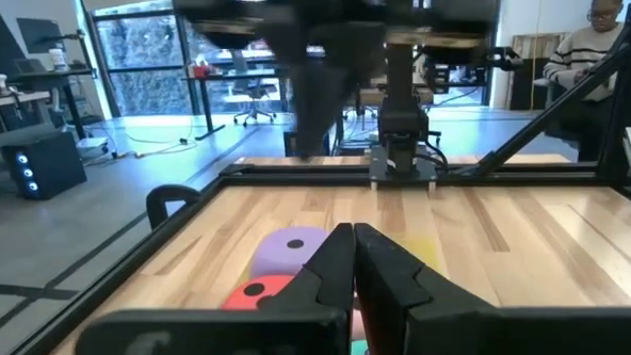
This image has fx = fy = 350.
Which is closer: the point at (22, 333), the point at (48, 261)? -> point at (22, 333)
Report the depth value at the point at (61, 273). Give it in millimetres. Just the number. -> 1984
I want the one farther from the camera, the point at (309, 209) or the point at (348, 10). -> point at (309, 209)
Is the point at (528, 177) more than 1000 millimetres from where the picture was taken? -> No.
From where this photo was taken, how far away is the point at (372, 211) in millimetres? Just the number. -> 573
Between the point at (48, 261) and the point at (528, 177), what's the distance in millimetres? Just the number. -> 2553
